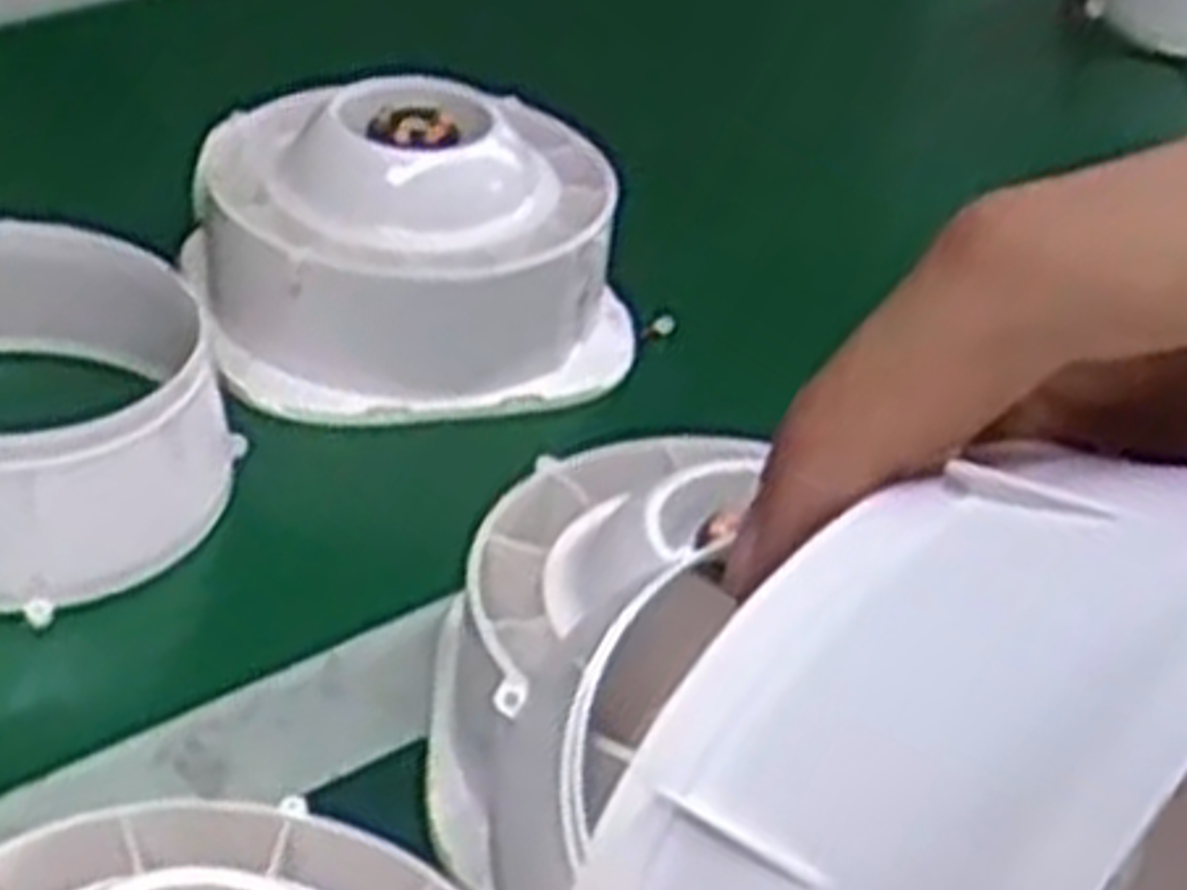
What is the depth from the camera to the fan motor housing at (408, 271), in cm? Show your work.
Opposite edges: (184, 245), (612, 243)
Physical span parallel to the image plane ≈ 13.8 cm
Span in pixels = √((612 - 184)² + (245 - 243)²) = 428 px
Focal length ≈ 2090 px
Distance = focal length · physical span / span in pixels = 2090 · 13.8 / 428 = 67.4 cm
